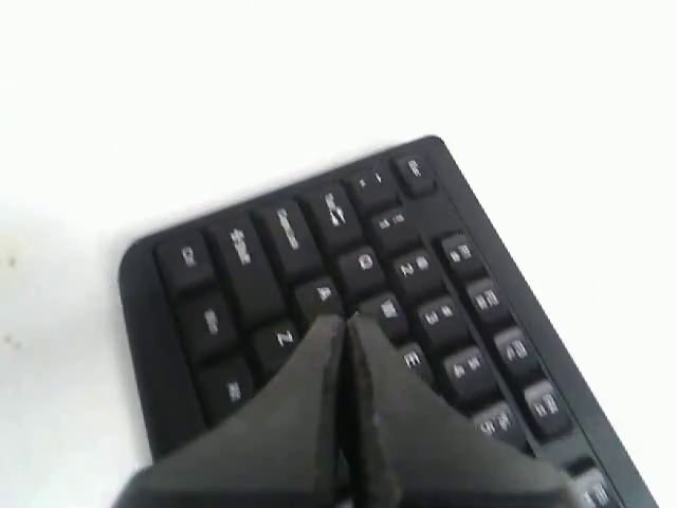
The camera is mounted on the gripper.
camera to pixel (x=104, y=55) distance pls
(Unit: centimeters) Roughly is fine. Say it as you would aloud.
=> Twenty-four centimetres.
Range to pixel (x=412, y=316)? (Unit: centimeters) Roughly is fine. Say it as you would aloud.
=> Nineteen centimetres.
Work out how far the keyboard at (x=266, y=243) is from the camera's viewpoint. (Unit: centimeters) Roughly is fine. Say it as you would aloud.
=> Nineteen centimetres.
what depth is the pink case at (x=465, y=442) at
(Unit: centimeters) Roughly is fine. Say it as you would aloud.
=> Not visible.
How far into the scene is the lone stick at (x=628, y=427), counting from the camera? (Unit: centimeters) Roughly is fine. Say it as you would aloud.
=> No lone stick visible.
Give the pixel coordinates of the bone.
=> Not visible.
